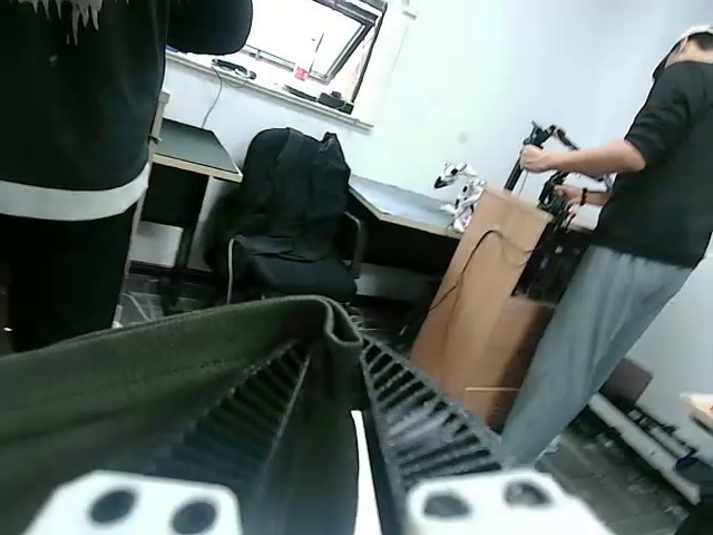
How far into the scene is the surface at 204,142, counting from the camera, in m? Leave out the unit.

2.0

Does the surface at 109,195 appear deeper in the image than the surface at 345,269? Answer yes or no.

no

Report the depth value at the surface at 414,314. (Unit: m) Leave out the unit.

2.5

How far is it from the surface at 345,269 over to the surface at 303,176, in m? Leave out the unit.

0.4

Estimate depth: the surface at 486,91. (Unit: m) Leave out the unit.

2.5

